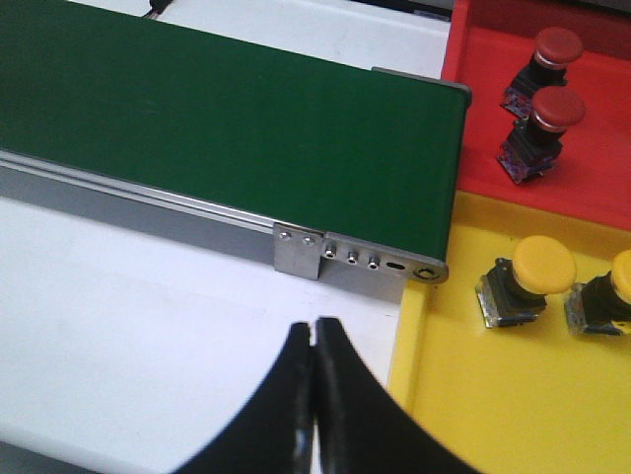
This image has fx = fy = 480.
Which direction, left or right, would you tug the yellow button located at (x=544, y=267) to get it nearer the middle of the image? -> left
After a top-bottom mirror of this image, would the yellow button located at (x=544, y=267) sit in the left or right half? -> right
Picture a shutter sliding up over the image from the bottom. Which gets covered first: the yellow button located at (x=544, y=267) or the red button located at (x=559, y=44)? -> the yellow button
